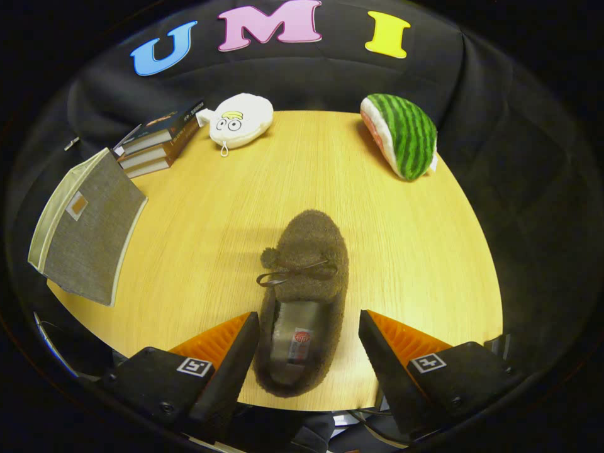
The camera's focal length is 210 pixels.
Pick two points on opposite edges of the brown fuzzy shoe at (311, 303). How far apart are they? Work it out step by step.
Physical size ≈ 7.1 cm
Edges: (263, 302), (345, 304)
Size in the image = √((345 − 263)² + (304 − 302)²) = 82 px
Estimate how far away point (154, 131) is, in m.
0.312
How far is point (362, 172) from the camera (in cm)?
37.6
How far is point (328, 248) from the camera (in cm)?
19.9
